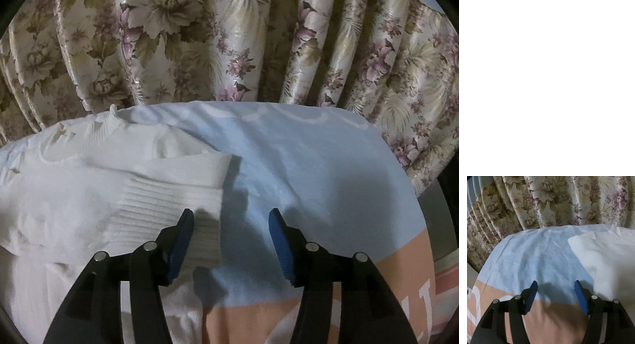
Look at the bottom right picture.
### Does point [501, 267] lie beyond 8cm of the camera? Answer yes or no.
Yes

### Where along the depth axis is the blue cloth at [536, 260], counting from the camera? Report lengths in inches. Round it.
7in

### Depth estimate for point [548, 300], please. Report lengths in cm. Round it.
11cm

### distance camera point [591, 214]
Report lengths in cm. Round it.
37cm

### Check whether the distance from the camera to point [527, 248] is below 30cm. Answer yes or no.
Yes

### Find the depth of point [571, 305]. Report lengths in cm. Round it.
10cm

